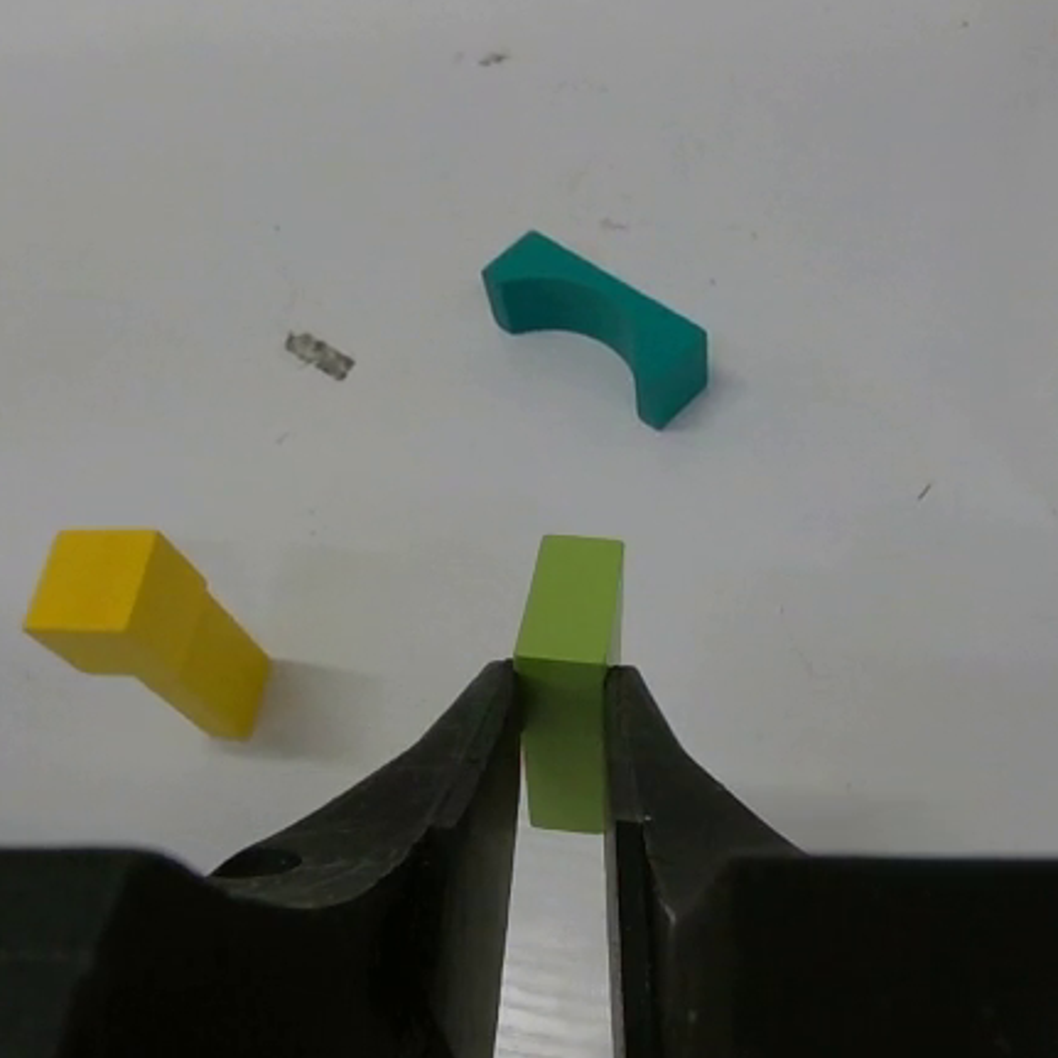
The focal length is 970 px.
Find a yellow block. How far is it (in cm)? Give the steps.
Pixel: (121, 605)
Edges: (133, 673), (188, 564)
Apparent size = √((188 - 133)² + (673 - 564)²) = 122 px
Real size ≈ 2.7 cm
Distance = focal length × real size / apparent size = 970 × 2.7 / 122 = 21.5 cm
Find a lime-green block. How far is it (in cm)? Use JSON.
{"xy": [568, 641], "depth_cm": 13.7}
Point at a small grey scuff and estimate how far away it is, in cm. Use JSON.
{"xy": [308, 347], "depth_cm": 33.5}
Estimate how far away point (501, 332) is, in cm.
32.9
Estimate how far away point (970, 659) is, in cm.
25.4
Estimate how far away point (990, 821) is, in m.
0.233
